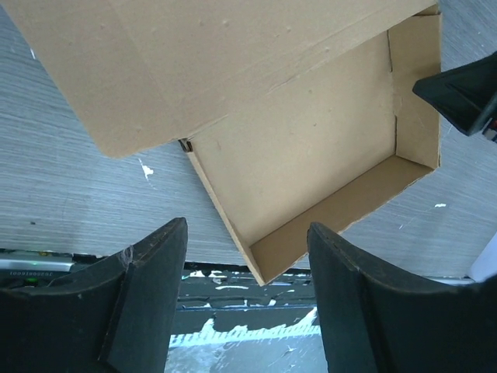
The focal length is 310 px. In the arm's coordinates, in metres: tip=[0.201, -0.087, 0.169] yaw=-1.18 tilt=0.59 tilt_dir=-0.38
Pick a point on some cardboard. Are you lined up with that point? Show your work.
Cardboard: pixel (296, 110)
Spot straight below the gripper: (190, 154)
Error right in the image ~ 0.131 m
Error up in the image ~ 0.010 m
Image right, in the arm's axes = (cos(yaw), sin(yaw)) = (cos(-1.18), sin(-1.18)) = (0.381, -0.925)
Image up, in the arm's axes = (-sin(yaw), cos(yaw)) = (0.925, 0.381)
Move = error right * image right + error up * image up = 0.131 * (0.381, -0.925) + 0.010 * (0.925, 0.381) = (0.059, -0.117) m
Goal = tip + move = (0.201, -0.087) + (0.059, -0.117) = (0.260, -0.204) m
Length of the move = sqrt(0.059**2 + (-0.117)**2) = 0.131 m
Lined up (within 0.02 m)? 0.131 >= 0.02, so no
